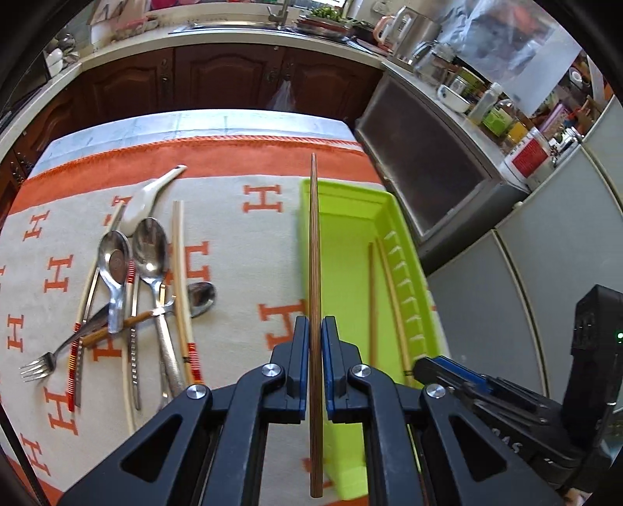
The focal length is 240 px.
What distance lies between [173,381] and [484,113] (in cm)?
97.3

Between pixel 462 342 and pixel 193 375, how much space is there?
656mm

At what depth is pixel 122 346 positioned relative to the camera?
15.5 cm

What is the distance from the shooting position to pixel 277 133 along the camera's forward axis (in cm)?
35.3

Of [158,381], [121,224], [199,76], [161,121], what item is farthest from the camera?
[199,76]

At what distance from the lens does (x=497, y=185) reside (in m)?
0.40

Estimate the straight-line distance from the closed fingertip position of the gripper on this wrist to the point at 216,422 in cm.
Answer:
7.8

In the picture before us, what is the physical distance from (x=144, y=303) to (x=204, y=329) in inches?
2.54

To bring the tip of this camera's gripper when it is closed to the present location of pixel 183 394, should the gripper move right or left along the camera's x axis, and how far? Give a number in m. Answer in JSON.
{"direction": "left", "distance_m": 0.041}

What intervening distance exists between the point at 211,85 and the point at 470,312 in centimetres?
105.2

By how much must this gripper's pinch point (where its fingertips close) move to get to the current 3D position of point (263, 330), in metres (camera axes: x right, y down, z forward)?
(-0.041, 0.024, 0.074)

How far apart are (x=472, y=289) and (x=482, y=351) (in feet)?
0.56

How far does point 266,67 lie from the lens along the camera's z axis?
589mm

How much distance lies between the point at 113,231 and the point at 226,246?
0.13 m

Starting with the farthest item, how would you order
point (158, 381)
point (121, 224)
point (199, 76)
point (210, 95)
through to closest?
point (210, 95) → point (199, 76) → point (121, 224) → point (158, 381)

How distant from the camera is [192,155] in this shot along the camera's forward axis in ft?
0.91

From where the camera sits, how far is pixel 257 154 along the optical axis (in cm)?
30.9

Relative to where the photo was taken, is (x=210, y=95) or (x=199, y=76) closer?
(x=199, y=76)

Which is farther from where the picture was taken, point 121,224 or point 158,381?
point 121,224

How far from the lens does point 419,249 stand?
678 millimetres

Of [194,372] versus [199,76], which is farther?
[199,76]

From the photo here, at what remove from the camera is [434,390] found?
0.06 meters

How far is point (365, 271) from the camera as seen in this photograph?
26.2 centimetres

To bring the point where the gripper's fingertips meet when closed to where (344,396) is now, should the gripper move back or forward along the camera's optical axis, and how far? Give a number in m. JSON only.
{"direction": "back", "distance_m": 0.060}

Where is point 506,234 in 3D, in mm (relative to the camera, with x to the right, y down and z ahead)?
(458, -71, 418)

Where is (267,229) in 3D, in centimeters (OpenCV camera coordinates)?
(-4.7, -3.8, 25.5)

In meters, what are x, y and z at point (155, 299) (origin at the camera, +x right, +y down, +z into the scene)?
(-0.139, 0.032, 0.182)
